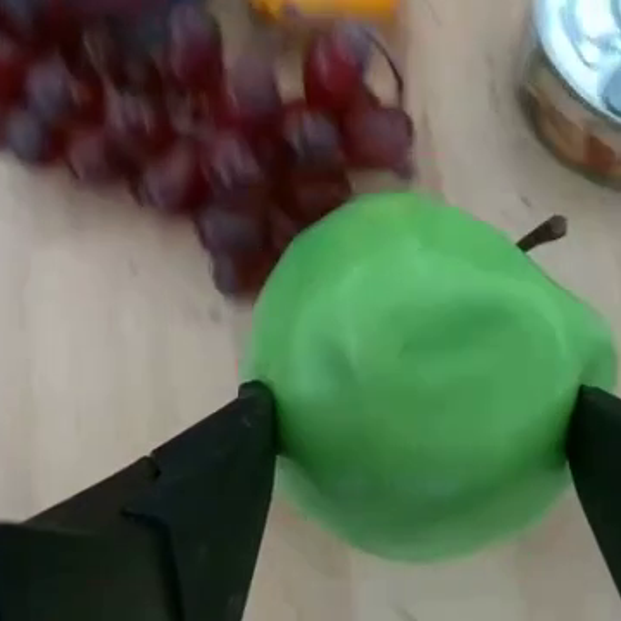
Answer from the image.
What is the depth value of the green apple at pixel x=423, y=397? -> ~9.2 cm
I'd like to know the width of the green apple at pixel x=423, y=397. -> ~6.9 cm
